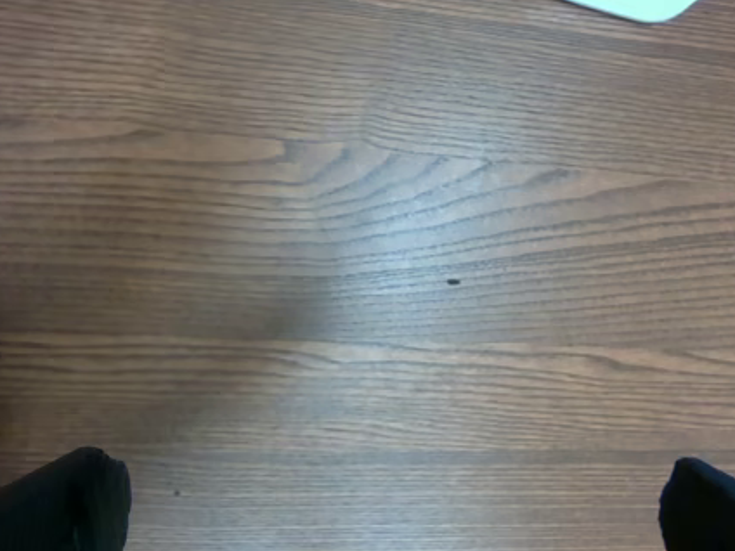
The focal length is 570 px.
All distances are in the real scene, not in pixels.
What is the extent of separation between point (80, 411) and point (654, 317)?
381 millimetres

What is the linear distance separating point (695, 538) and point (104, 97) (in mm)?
354

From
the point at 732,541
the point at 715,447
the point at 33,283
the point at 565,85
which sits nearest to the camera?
the point at 732,541

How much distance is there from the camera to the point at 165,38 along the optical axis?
337 mm

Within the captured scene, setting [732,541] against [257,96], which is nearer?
[732,541]

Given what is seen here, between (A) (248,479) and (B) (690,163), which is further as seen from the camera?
(B) (690,163)

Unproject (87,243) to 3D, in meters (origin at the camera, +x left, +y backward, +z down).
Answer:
(0.164, -0.336, -0.019)

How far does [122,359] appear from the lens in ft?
1.121

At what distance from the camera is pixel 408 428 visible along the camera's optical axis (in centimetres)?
36.7

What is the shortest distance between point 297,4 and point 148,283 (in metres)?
0.192

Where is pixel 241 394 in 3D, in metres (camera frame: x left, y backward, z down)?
(0.078, -0.352, 0.074)

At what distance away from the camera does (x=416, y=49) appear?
14.09 inches

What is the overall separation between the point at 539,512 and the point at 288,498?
173 millimetres

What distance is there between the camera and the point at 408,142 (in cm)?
35.9

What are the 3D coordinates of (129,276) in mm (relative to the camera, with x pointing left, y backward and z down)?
(141, -340, 1)

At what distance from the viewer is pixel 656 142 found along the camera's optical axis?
1.257 feet

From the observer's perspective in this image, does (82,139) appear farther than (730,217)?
No

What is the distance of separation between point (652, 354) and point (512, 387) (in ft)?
0.353

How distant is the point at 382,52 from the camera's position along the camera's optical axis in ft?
1.164

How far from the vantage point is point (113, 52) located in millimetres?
334

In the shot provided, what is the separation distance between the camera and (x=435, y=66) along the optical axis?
0.360 meters

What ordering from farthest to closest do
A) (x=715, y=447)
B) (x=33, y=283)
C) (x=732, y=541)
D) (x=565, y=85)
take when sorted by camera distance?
(x=715, y=447) → (x=565, y=85) → (x=33, y=283) → (x=732, y=541)

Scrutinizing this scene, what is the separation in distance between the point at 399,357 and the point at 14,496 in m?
0.298
